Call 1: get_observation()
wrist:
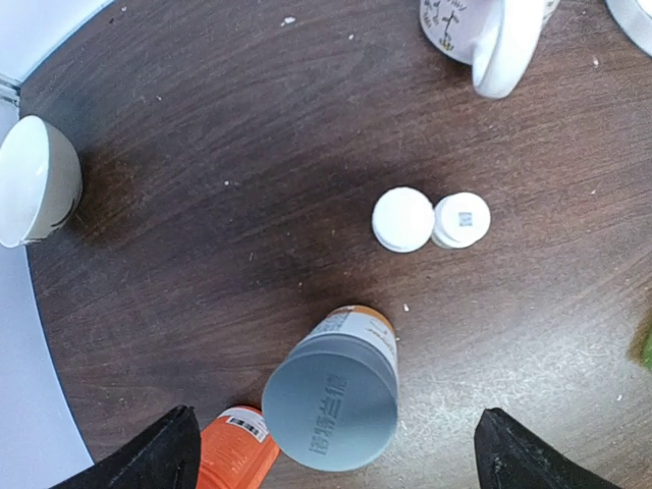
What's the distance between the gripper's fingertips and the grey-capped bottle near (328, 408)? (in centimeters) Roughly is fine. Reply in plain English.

Distance from the fingertips to the grey-capped bottle near (328, 408): 2 centimetres.

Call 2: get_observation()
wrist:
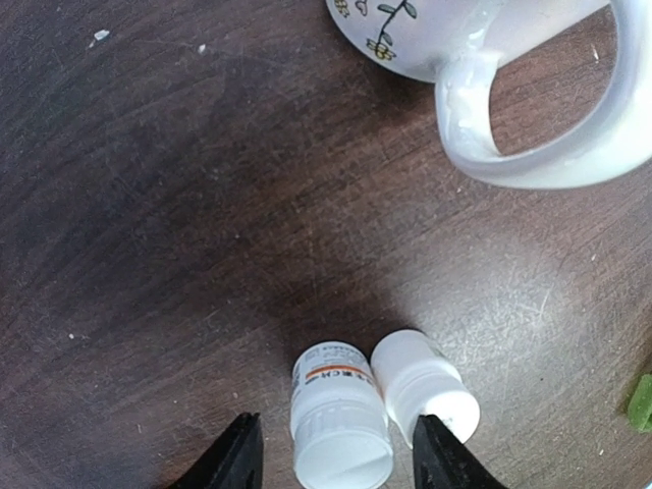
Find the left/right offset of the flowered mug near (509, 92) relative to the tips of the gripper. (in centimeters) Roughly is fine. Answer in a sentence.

The TCP must translate sideways to align with the flowered mug near (509, 92), by 8 centimetres right.

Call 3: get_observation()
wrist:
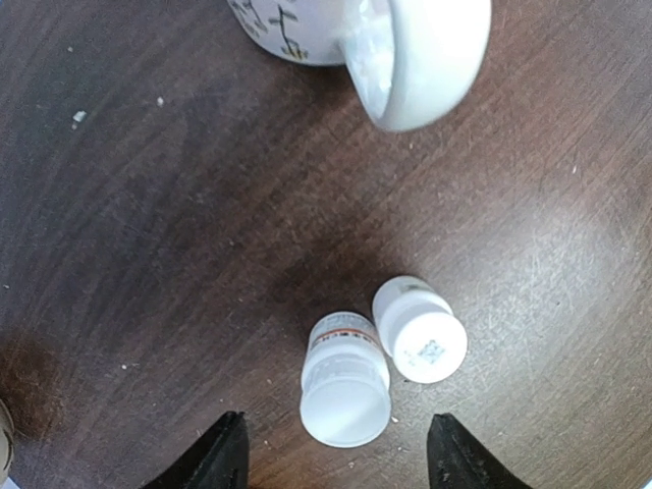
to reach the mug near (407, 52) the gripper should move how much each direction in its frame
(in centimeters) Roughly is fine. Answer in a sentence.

The move that takes the tool tip to the mug near (407, 52), in its own frame, is 1 centimetre right, 10 centimetres up and 0 centimetres back.

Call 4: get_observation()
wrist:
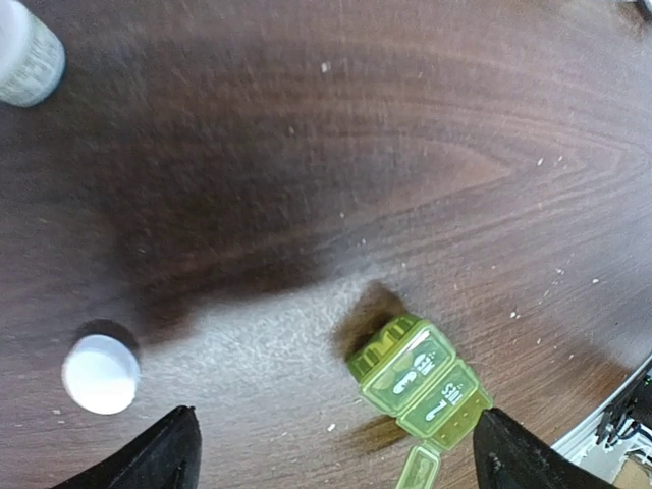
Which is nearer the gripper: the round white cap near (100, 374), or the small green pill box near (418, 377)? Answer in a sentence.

The fingertips lie closer to one of the round white cap near (100, 374) and the small green pill box near (418, 377): the small green pill box.

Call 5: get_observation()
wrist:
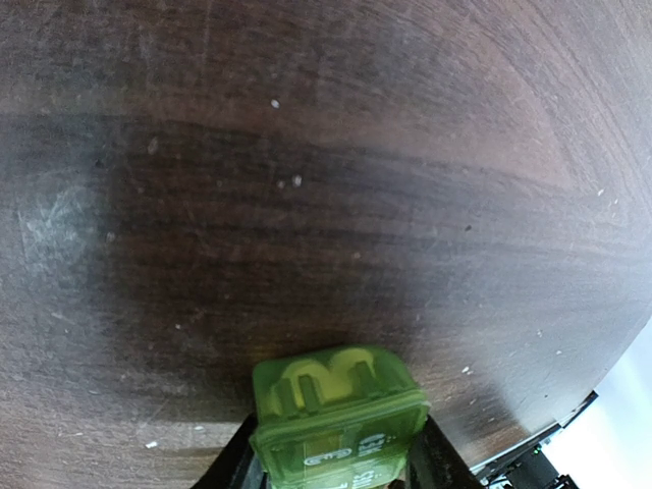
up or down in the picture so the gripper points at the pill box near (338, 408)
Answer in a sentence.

The gripper, to aim squarely at the pill box near (338, 408), must move in the image up.

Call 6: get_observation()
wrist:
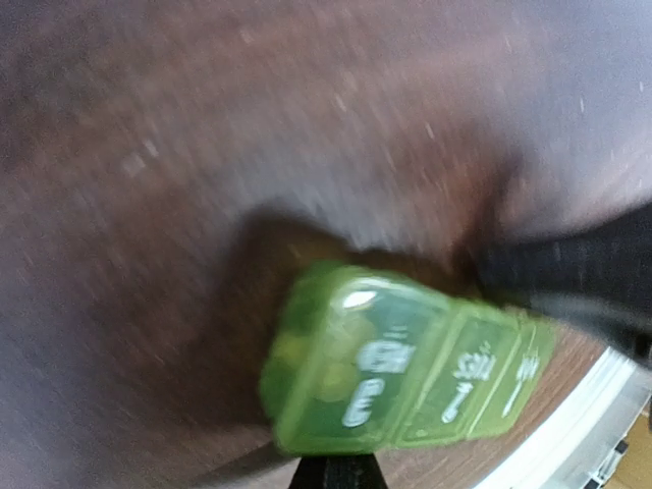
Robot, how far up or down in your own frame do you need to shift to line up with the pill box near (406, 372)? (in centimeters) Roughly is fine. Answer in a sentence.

In the end effector's frame, the pill box near (406, 372)'s up/down displacement from the approach line is 4 centimetres up.

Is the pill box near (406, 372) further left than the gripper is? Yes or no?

No.

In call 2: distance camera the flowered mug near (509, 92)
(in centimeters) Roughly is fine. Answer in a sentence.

By my estimate, the flowered mug near (509, 92) is 13 centimetres from the camera.

